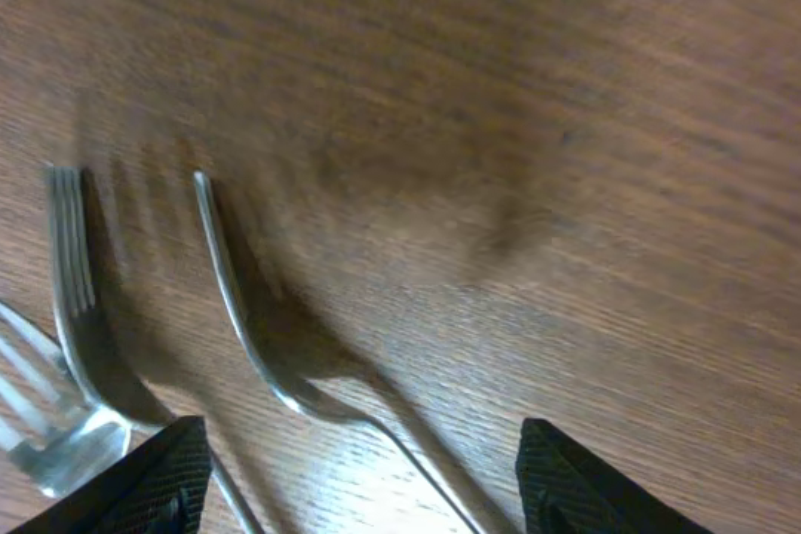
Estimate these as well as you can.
Operator: From the camera's view, which of right or left makes the statement 'the thin metal utensil at column 294, row 392 lies to the ___ of the fork at column 92, row 361' untrue?
Robot: left
Operator: With the photo rotated by two full turns, is the fork at column 92, row 361 to the right or left of the thin metal utensil at column 294, row 392?
Robot: left
